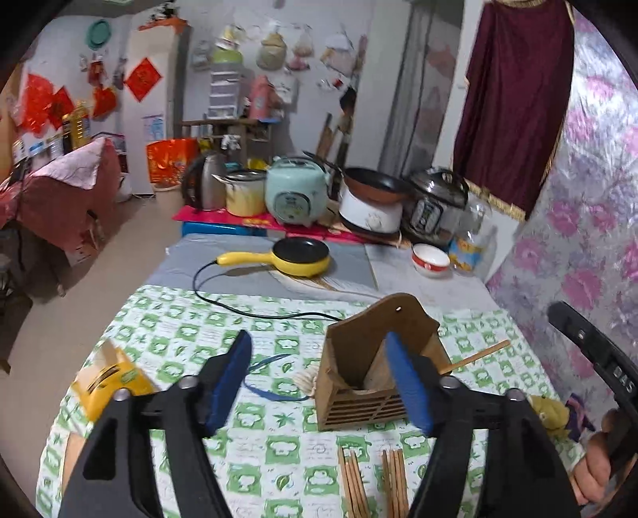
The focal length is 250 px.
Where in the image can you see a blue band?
(277, 397)

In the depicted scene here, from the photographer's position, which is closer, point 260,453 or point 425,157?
point 260,453

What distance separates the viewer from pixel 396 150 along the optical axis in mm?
1977

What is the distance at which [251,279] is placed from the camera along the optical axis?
0.562m

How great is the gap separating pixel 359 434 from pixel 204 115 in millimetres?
2513

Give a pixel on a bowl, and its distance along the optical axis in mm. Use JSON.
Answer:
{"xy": [431, 259], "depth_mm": 666}

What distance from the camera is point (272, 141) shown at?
75.82 inches

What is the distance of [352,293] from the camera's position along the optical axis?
1.886ft

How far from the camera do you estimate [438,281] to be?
2.177ft

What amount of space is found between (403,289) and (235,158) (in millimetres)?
1640

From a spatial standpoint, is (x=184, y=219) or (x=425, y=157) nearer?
(x=184, y=219)

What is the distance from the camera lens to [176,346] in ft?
1.172

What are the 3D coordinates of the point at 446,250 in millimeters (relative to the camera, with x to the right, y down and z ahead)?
(462, -78, 814)

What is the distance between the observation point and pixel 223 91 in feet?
4.599

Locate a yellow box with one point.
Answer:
(107,382)

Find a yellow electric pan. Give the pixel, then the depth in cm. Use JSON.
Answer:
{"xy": [301, 257], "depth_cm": 60.2}

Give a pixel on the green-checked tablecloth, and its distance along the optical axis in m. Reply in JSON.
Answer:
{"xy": [179, 330], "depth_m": 0.388}

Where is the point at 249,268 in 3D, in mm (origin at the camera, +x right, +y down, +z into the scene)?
(-180, -8, 607)

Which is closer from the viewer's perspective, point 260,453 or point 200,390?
point 200,390

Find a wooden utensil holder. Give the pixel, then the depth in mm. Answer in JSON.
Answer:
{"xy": [359, 403], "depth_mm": 244}

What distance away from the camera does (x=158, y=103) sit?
1367 millimetres

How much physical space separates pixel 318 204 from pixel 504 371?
27.79 inches

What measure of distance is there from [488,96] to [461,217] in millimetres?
567
